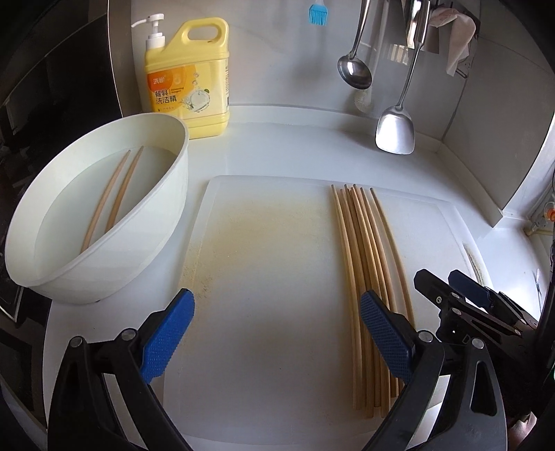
Question: What's the camera depth reading for the yellow dish soap bottle seen at (187, 80)? Use cm. Round it.
Answer: ~24 centimetres

Question: Of the spot at (277, 180) and the white bowl seen at (103, 250), which is a longer way from the camera?
Answer: the spot at (277, 180)

Question: What is the true 3D distance from the white cutting board seen at (271, 243) to the spot at (447, 255)? Use cm. Round it.
Answer: ~22 centimetres

Question: How much further away from here is the spot at (393, 166) than the spot at (167, 328)? Use cm. Round it.
Answer: ~26 centimetres

Question: Camera-to-white cutting board seen at (271, 243) range? Use cm. Round it.
Answer: ~20 centimetres

Question: Tell me the distance from the viewpoint to the spot at (258, 175). Use cm. Round it.
Answer: ~28 centimetres

Question: Along the viewing direction, how far away is the spot at (312, 223)? Use cm. Round it.
Answer: ~22 centimetres

